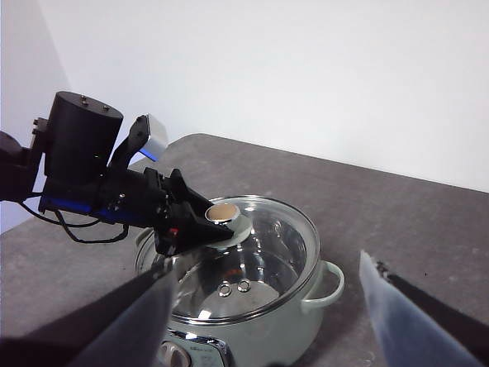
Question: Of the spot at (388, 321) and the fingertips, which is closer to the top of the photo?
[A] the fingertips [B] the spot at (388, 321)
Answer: [A]

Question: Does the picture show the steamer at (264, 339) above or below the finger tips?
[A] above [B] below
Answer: [B]

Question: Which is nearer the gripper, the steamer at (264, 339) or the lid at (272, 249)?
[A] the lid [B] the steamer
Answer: [B]

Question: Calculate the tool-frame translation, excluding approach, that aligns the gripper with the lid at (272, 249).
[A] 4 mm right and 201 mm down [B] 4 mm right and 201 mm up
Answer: [A]

